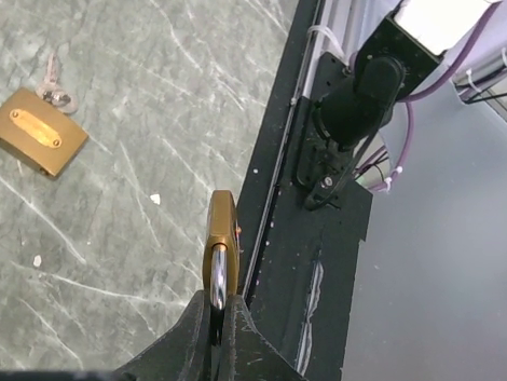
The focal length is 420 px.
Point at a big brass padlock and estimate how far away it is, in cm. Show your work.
Pixel: (27, 125)
Opposite edges: (16, 156), (53, 106)
Span in pixels = √((53 - 16)² + (156 - 106)²) = 62 px
Physical span ≈ 4.6 cm
Depth = focal length × physical span / span in pixels = 420 × 4.6 / 62 = 31.2 cm
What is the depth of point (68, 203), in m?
0.315
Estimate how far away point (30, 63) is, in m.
0.325
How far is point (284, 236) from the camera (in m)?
0.416
